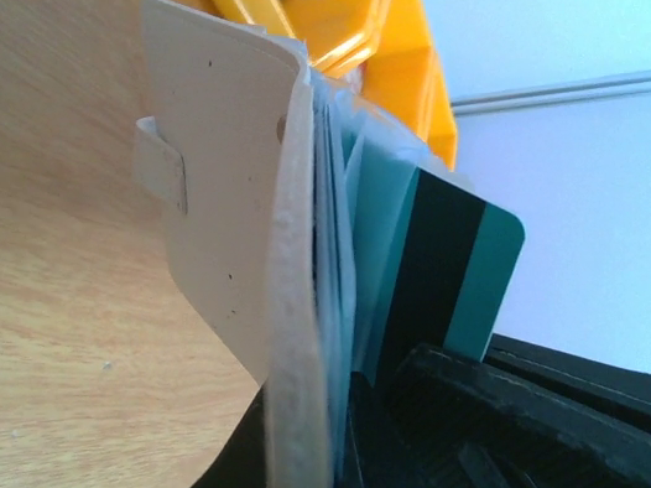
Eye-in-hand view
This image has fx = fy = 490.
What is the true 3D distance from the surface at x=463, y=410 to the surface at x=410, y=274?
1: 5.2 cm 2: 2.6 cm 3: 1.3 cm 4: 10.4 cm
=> 2
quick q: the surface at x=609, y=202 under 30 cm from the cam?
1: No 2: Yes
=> 1
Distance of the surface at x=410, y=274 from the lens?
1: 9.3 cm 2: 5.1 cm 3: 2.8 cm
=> 1
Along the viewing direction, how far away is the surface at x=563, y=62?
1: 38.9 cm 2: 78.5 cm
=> 2
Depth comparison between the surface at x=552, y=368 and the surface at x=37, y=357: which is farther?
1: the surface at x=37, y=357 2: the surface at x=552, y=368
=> 1
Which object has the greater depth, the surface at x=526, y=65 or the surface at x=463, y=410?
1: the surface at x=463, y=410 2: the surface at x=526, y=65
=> 2
